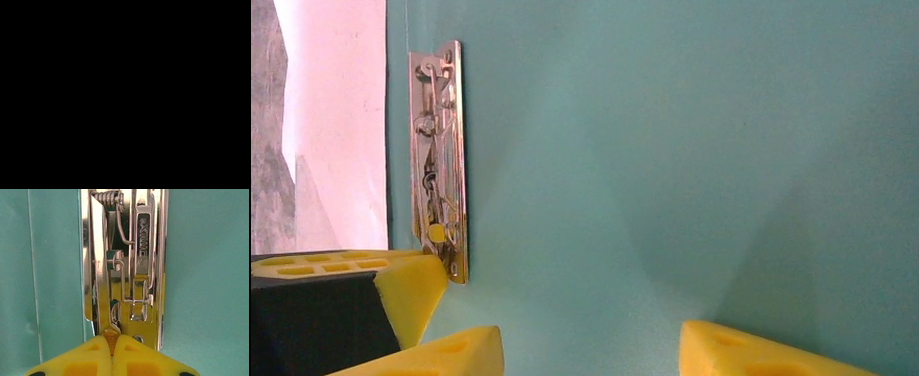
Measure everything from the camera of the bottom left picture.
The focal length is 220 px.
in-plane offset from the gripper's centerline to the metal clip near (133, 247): right 0.8 cm / up 4.3 cm
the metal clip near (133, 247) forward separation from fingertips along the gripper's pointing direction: 1.2 cm
